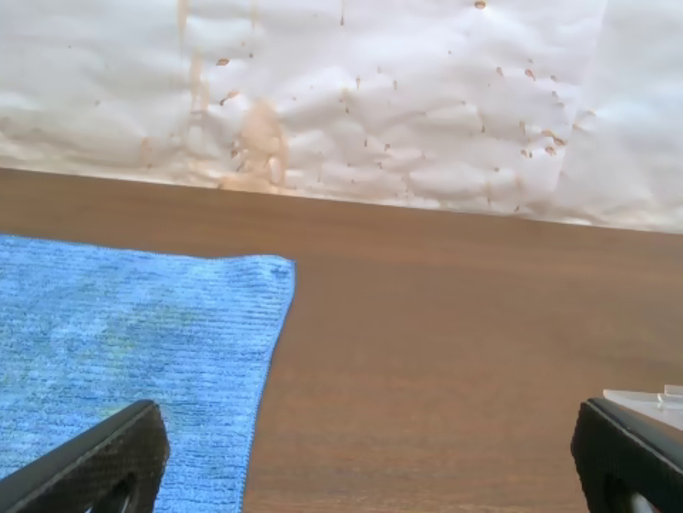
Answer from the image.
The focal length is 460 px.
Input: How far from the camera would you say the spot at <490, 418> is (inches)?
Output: 12.5
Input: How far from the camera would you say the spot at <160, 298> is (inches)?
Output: 15.7
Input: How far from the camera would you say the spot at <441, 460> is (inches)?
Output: 11.2
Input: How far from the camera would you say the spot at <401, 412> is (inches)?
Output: 12.5
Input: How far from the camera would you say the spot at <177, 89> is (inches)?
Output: 22.6
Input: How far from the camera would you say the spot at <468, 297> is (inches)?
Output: 17.5
